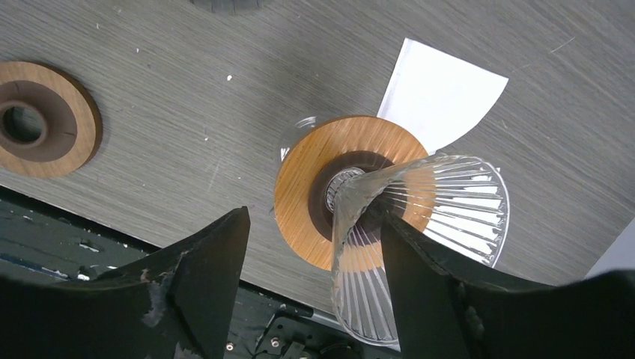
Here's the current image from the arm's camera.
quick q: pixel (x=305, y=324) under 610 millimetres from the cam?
yes

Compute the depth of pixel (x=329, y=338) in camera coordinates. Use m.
about 0.395 metres

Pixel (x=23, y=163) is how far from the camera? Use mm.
about 285 millimetres

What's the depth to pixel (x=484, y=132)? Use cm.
about 35.1 centimetres

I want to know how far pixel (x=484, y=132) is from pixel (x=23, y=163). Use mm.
about 449 millimetres

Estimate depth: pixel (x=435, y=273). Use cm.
about 8.0 centimetres

